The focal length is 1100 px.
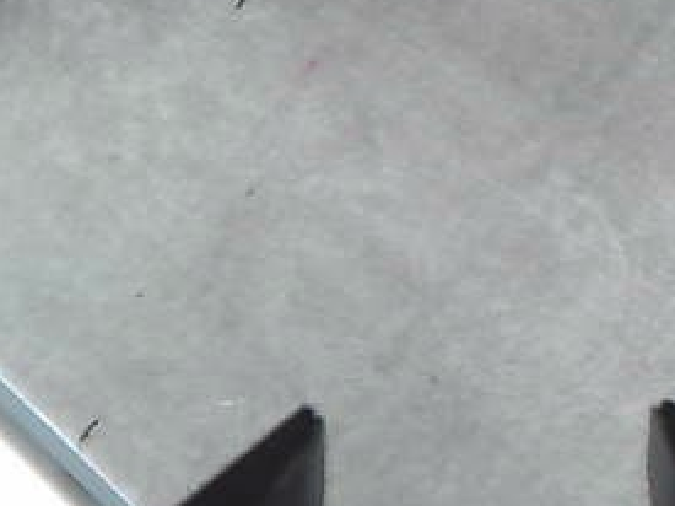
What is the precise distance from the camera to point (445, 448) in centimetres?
32.1

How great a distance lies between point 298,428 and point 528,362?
8.25 inches

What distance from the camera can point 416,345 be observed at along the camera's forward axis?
0.34 m

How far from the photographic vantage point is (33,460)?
37.7cm

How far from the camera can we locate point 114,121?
1.351 ft

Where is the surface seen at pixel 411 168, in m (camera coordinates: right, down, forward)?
(0.023, -0.027, 0.355)

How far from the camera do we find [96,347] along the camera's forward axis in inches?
15.04

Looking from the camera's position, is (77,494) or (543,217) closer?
(543,217)

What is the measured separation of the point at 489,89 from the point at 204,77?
0.11 metres

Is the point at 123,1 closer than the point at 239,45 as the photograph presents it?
No

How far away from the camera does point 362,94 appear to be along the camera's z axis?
1.221 feet

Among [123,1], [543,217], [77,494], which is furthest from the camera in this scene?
[123,1]

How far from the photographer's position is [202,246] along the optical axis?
0.38 meters

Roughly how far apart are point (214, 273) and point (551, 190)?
0.12 metres

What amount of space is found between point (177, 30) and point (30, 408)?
5.58 inches

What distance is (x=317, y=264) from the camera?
14.10 inches

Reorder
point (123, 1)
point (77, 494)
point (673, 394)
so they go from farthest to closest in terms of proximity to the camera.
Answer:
point (123, 1) > point (77, 494) > point (673, 394)

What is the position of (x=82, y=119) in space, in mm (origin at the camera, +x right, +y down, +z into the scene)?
(-92, -49, 418)

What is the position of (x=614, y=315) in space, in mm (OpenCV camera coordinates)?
(79, 18, 313)

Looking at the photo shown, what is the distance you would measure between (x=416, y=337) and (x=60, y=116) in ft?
0.56

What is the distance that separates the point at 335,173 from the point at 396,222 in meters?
0.03

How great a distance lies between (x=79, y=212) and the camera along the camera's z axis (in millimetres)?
404

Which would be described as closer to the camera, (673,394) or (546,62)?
(673,394)
